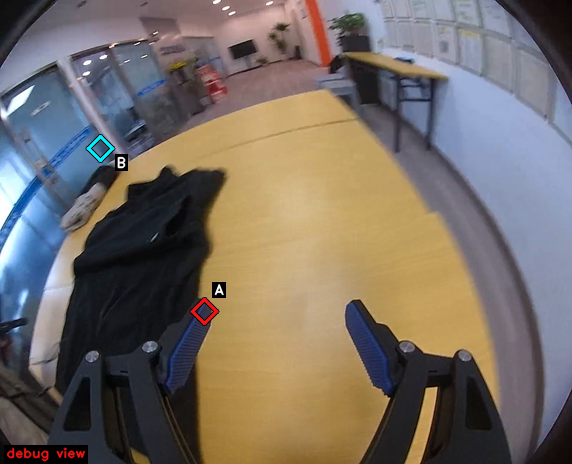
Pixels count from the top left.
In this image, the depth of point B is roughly 74.0 in.
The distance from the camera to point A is 4.2 in.
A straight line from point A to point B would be 121.2 in long.
